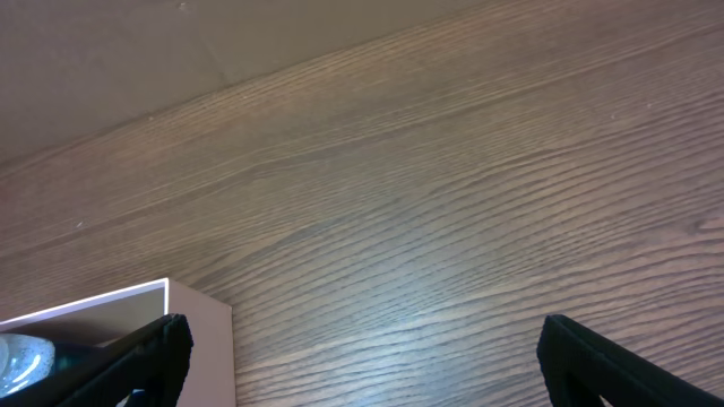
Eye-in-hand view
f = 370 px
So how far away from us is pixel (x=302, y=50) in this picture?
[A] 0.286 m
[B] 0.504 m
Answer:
[B]
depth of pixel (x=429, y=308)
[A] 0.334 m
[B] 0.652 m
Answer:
[A]
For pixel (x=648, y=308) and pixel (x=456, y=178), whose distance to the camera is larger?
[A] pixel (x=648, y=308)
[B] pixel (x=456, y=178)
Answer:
[B]
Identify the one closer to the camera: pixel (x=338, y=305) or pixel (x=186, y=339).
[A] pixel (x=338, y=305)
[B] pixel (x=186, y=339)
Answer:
[B]
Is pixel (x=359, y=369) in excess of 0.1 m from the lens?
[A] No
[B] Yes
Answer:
[B]
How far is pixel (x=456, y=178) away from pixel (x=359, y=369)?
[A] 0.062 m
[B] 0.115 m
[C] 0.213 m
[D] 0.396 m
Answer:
[C]
